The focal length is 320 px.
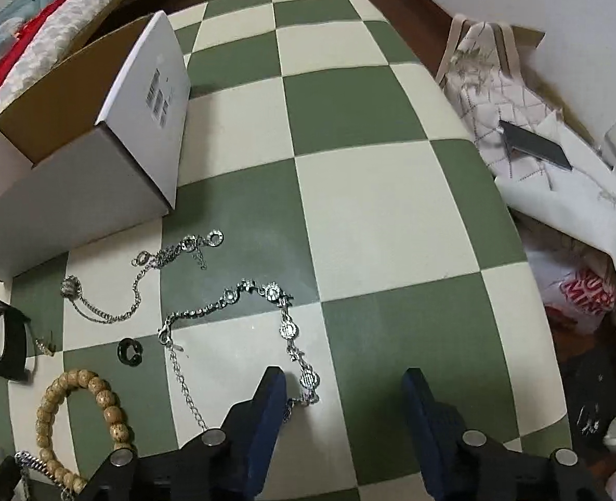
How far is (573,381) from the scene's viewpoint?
1.404 feet

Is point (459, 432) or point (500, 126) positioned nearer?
point (459, 432)

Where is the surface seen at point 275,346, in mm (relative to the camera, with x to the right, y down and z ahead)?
(-14, 39, 126)

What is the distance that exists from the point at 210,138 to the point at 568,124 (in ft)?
2.359

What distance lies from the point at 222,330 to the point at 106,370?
6.9 centimetres

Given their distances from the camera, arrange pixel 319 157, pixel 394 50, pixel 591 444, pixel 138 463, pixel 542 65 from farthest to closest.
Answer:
pixel 542 65, pixel 591 444, pixel 394 50, pixel 319 157, pixel 138 463

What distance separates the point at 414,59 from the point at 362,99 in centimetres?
6.8

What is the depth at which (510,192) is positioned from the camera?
0.417m

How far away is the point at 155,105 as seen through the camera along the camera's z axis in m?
0.142

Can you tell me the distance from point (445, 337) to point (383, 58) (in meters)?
0.193

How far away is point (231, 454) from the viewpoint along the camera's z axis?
0.070 meters

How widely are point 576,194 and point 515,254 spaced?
1.364ft

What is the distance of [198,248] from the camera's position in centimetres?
14.8

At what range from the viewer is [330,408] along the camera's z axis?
0.375 ft

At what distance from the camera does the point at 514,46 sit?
0.472 meters

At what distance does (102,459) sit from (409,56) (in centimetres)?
31.4

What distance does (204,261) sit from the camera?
14.5 centimetres

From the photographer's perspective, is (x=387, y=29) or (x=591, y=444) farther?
(x=591, y=444)

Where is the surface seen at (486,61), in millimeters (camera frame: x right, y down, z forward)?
(344, -407, 502)

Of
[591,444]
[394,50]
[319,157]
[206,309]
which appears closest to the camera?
[206,309]

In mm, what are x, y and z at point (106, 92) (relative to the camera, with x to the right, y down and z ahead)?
(-89, -72, 107)

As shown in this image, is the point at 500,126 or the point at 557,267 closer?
the point at 557,267

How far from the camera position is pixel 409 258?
0.136 metres
